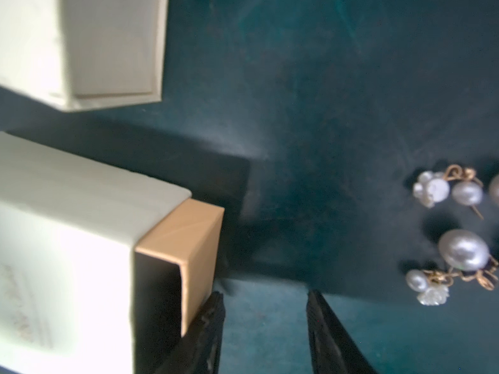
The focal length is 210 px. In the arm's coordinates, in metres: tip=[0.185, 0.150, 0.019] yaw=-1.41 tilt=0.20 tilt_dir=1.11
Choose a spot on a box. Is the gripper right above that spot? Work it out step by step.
Box: at (75, 52)
Going straight down, the gripper lands at: (261, 283)
Offset right in the picture ≈ -0.040 m
Offset up in the picture ≈ 0.091 m
Picture right, in the arm's axes = (cos(yaw), sin(yaw)) = (cos(-1.41), sin(-1.41)) = (0.160, -0.987)
Picture up, in the arm's axes = (-sin(yaw), cos(yaw)) = (0.987, 0.160)
Move = offset right × picture right + offset up × picture up = -0.040 × (0.160, -0.987) + 0.091 × (0.987, 0.160) = (0.083, 0.054) m
Target = tip + move = (0.185, 0.150) + (0.083, 0.054) = (0.268, 0.204) m
Length of the move = √(0.083² + 0.054²) = 0.099 m
Lined up (within 0.02 m)? 0.099 ≥ 0.02, so no
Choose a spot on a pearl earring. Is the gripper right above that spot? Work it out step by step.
Pearl earring: at (431, 188)
Going straight down, the gripper lands at: (261, 283)
Offset right in the picture ≈ 0.060 m
Offset up in the picture ≈ 0.054 m
Picture right, in the arm's axes = (cos(yaw), sin(yaw)) = (cos(-1.41), sin(-1.41)) = (0.160, -0.987)
Picture up, in the arm's axes = (-sin(yaw), cos(yaw)) = (0.987, 0.160)
Move = offset right × picture right + offset up × picture up = 0.060 × (0.160, -0.987) + 0.054 × (0.987, 0.160) = (0.063, -0.051) m
Target = tip + move = (0.185, 0.150) + (0.063, -0.051) = (0.248, 0.099) m
Length of the move = √(0.063² + (-0.051)²) = 0.081 m
Lined up (within 0.02 m)? 0.081 ≥ 0.02, so no
